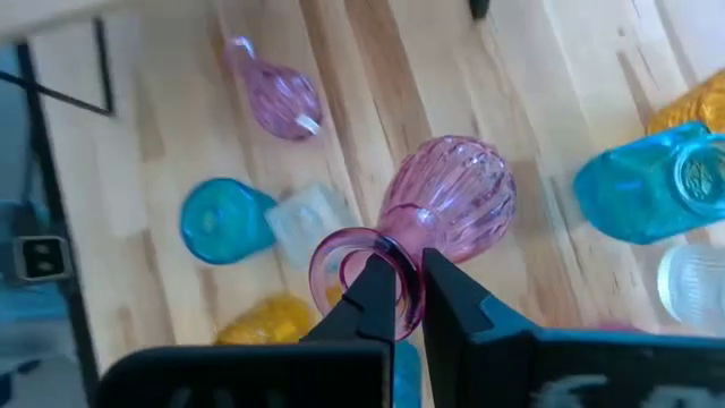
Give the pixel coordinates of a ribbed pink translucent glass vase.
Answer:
[446, 215]

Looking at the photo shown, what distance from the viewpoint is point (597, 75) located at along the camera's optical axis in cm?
33.4

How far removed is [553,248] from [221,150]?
0.339 m

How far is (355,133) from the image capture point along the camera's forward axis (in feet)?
1.193

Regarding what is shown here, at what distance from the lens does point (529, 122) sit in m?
0.340

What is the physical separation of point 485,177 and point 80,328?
0.457m

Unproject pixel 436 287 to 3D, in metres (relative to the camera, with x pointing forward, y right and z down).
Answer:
(0.080, 0.015, 0.018)

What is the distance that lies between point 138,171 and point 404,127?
0.950ft

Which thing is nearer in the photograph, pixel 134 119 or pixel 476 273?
pixel 476 273

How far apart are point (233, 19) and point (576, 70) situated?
0.347 meters

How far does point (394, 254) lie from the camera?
10.0 cm

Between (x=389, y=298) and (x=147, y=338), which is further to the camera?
(x=147, y=338)

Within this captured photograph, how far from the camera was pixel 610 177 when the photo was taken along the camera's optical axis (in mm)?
253

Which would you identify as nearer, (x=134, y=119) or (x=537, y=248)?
(x=537, y=248)

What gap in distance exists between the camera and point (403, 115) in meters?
0.358

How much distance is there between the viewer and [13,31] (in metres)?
0.254

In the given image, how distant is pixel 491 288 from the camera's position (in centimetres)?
33.8

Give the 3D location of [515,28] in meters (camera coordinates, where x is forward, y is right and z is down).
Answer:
(0.346, 0.139, -0.166)
